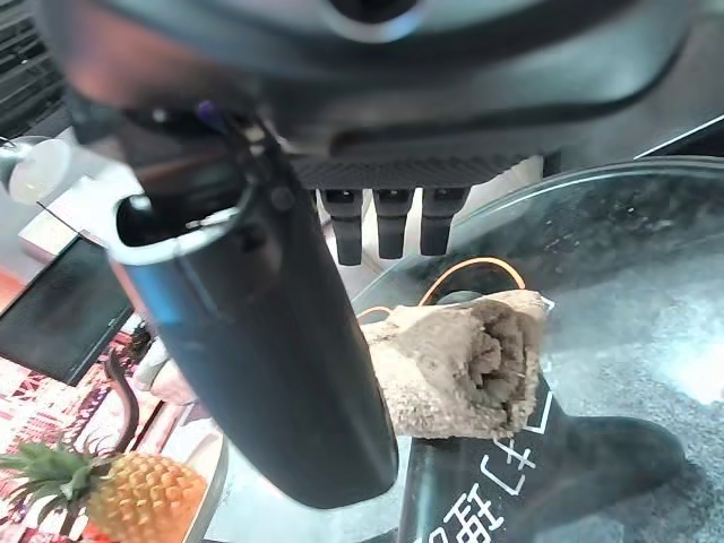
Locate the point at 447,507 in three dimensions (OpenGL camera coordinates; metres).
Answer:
(0.042, -0.111, -0.167)

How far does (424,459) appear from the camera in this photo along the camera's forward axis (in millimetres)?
196

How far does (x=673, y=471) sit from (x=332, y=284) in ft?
0.440

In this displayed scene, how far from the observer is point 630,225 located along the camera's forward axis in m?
0.176

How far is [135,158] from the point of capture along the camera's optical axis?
0.051 meters

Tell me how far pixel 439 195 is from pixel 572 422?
0.114 metres

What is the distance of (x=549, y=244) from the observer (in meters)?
0.219

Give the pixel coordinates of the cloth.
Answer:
[464, 363]

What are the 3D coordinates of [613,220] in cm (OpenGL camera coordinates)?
(13.9, 3.5, -18.7)

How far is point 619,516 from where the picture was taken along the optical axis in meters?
0.114

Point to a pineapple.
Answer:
(126, 493)

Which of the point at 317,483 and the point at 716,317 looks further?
the point at 716,317

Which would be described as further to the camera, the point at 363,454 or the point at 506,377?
the point at 506,377

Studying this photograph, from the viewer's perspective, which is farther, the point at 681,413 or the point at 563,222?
the point at 563,222

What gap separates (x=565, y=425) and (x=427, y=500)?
0.083 metres

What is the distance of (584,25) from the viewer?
3.9 centimetres

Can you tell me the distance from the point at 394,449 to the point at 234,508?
33.5cm

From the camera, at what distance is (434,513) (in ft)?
0.562

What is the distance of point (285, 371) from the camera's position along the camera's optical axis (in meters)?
0.057
